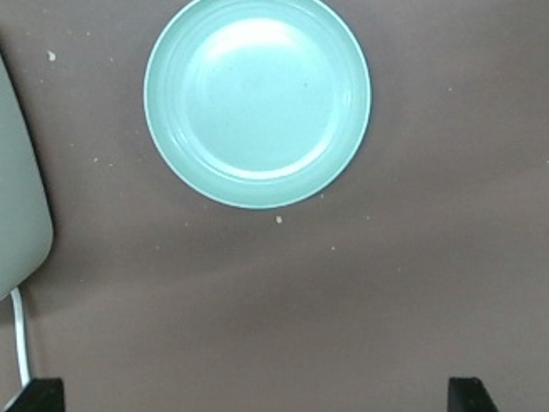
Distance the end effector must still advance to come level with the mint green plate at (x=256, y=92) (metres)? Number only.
0.43

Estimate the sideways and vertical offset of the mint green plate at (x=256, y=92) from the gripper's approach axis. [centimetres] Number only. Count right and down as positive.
(-3, -7)

